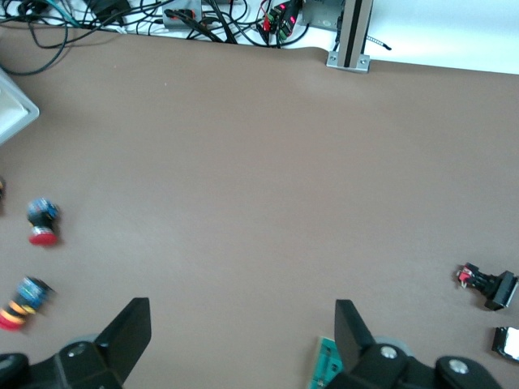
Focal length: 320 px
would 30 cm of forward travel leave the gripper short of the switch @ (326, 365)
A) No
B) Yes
A)
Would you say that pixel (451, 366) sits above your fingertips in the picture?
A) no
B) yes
A)
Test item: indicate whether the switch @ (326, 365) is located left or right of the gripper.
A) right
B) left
A)
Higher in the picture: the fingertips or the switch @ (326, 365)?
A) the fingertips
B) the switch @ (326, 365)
A)
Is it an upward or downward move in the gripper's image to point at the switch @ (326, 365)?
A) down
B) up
A)
